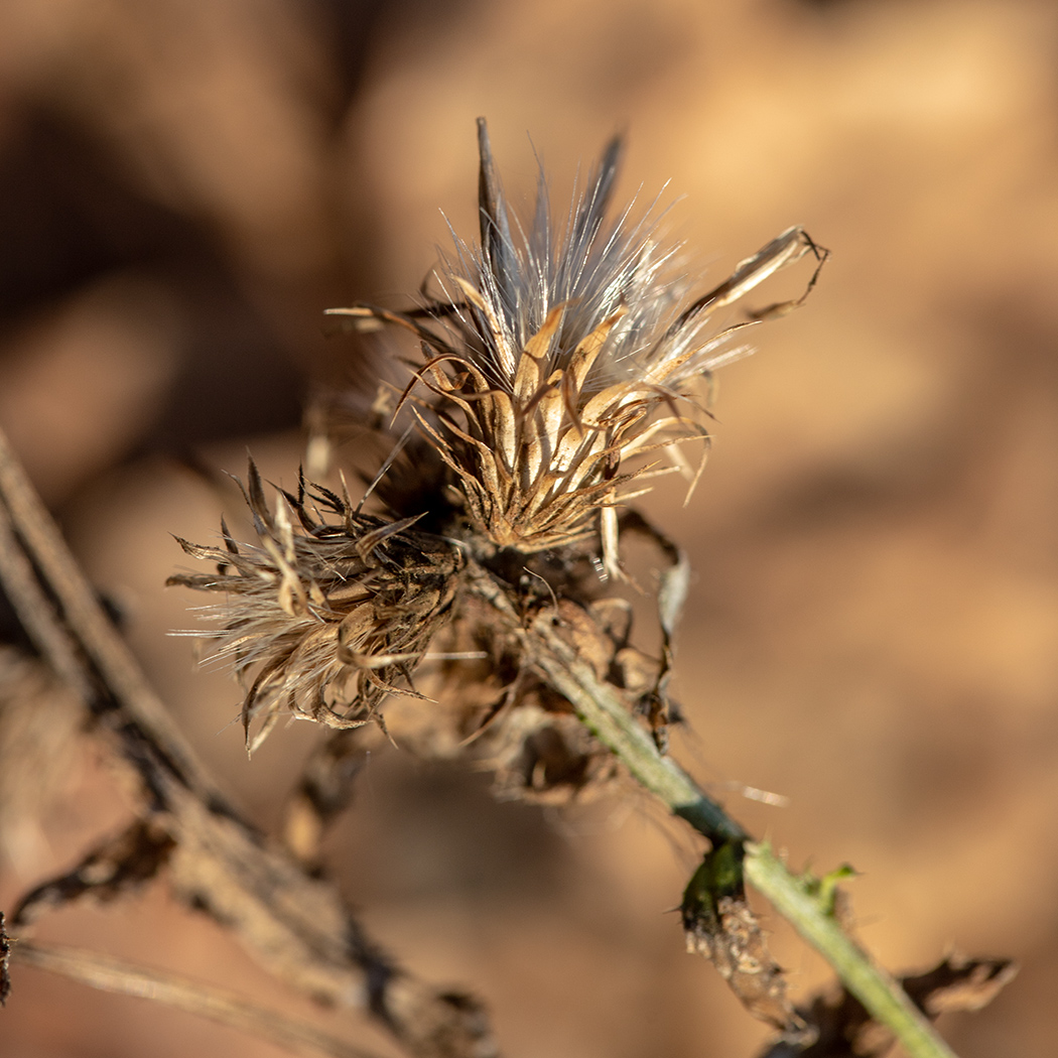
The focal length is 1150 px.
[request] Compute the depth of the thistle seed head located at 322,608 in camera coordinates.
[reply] approx. 5.8 cm
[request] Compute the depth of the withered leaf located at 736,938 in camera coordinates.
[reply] approx. 6.1 cm
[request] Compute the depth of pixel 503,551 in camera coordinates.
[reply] approx. 6.4 cm
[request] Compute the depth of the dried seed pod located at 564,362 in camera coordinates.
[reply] approx. 5.9 cm
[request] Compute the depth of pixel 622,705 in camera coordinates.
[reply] approx. 6.4 cm
